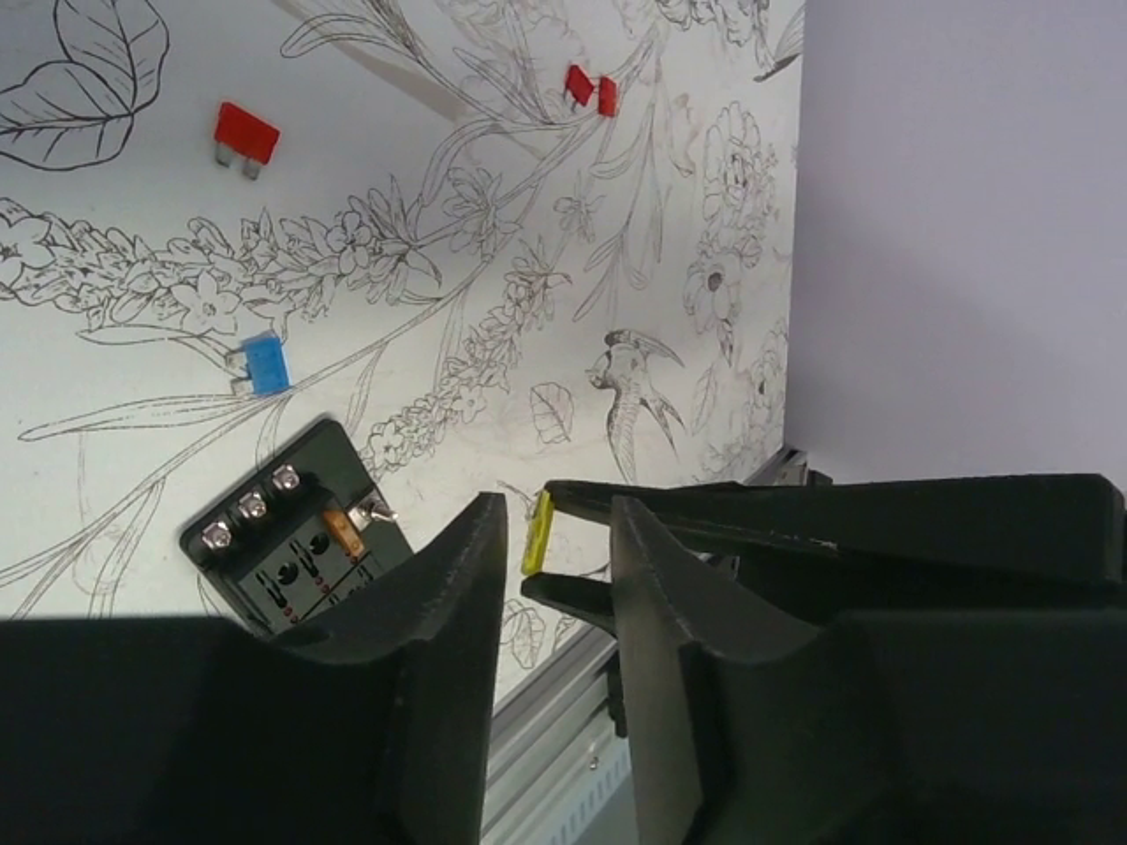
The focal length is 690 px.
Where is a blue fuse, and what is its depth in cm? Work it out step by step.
Position in the image: (259, 356)
Endpoints: (252, 339), (263, 394)
Apparent size = sqrt((263 - 252)^2 + (394 - 339)^2) = 56 px
Actual size ≈ 2.0 cm
Distance from the camera = focal length * actual size / apparent size = 690 * 2.0 / 56 = 24.6 cm
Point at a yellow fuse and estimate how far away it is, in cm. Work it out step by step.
Position in the image: (541, 518)
Endpoints: (530, 574), (547, 491)
Apparent size = sqrt((547 - 530)^2 + (574 - 491)^2) = 85 px
Actual size ≈ 2.0 cm
Distance from the camera = focal length * actual size / apparent size = 690 * 2.0 / 85 = 16.2 cm
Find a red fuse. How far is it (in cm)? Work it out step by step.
Position in the image: (243, 136)
Endpoints: (229, 164), (253, 117)
Apparent size = sqrt((253 - 229)^2 + (164 - 117)^2) = 53 px
Actual size ≈ 1.7 cm
Distance from the camera = focal length * actual size / apparent size = 690 * 1.7 / 53 = 22.1 cm
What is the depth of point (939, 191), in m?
0.588
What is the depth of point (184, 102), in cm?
20.9
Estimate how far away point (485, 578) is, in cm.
11.6
